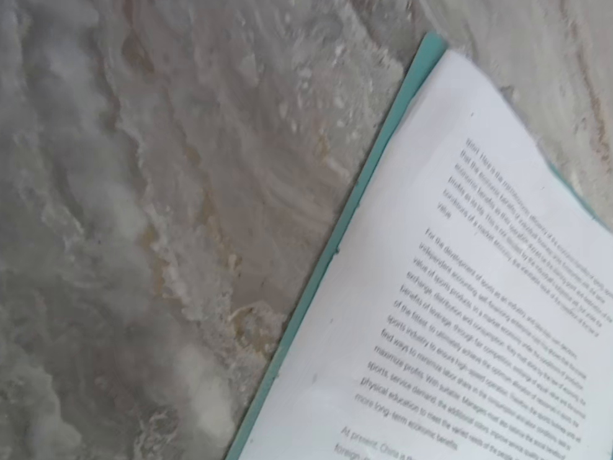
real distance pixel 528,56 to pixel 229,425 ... 22.3 centimeters.
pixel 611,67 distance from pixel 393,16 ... 17.2 centimeters.
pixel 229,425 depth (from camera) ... 13.7 centimeters.
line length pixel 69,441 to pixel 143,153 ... 8.0 centimeters.
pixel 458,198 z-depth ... 18.7 centimeters.
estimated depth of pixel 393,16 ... 18.8 centimeters.
